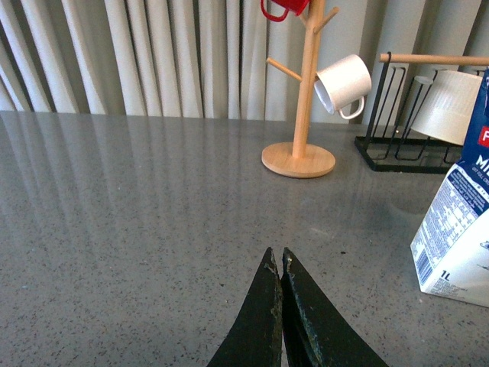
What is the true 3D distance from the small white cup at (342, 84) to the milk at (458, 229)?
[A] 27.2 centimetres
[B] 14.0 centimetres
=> A
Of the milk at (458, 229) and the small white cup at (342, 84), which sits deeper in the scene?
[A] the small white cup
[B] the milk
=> A
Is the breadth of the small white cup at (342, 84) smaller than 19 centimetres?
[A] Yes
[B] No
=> A
